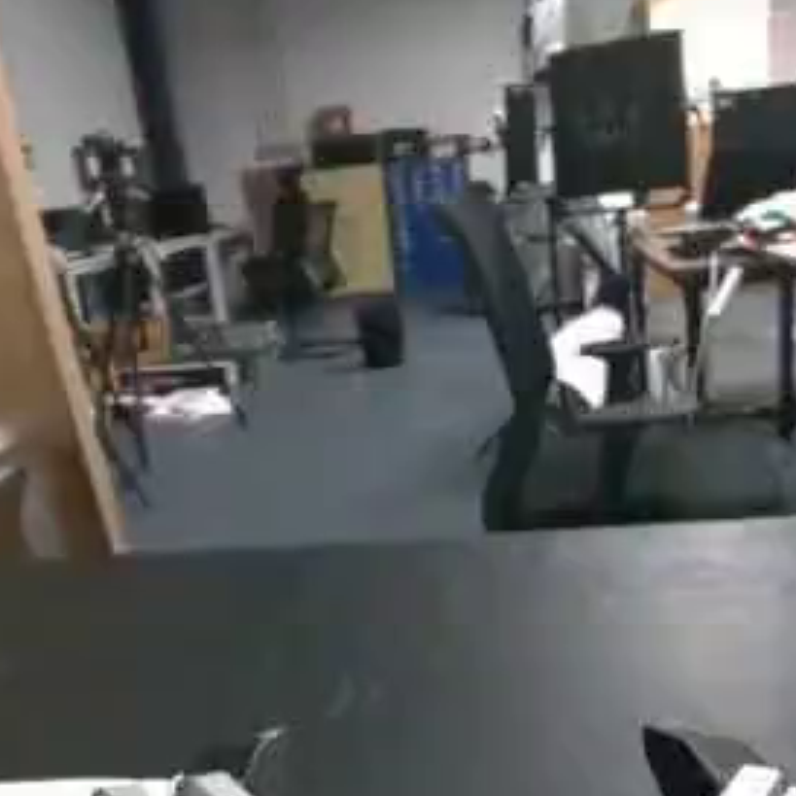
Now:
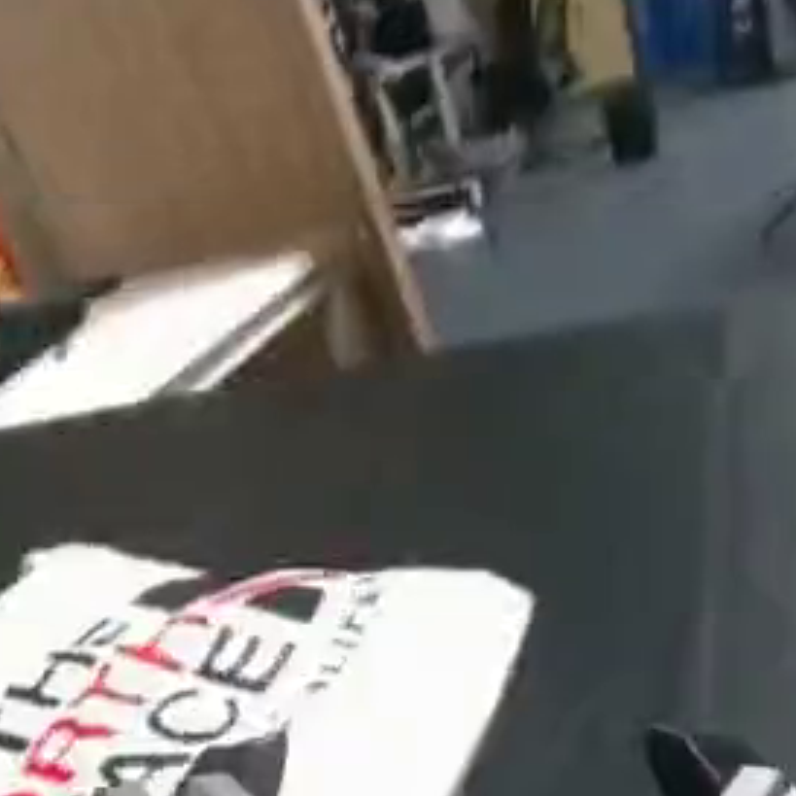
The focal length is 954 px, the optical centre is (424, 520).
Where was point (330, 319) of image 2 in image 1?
[23, 499]
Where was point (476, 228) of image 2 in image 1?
[226, 408]
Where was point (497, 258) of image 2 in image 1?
[240, 441]
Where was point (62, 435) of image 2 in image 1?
out of view
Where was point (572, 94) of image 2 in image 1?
[332, 297]
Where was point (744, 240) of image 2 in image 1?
[465, 452]
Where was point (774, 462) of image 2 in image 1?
[291, 701]
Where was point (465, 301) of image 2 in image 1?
[202, 477]
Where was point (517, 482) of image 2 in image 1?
[84, 699]
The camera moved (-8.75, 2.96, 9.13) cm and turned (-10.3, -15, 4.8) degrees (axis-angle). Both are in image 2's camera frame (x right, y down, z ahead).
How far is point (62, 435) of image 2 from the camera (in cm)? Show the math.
Match in image 1: out of view, so can't triangulate
Depth ≈ 79.2 cm
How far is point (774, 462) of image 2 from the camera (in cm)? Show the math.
Match in image 1: (291, 701)
Lens distortion: small
Without the rotation = (291, 701) rotated by (10.3, 15, -4.8) degrees = (551, 526)
Disparity in x = 551 - 774 = -223 px
Pixels from centre = 551 - 424 = 127 px
Depth = (focal length × move right - pixels from centre × move ahead) / disparity = (954 × (-8.75) - 127 × 9.13) / (-223) = (-8347.5 - 1159.51) / (-223) = -9507.01 / (-223) = 42.6 cm
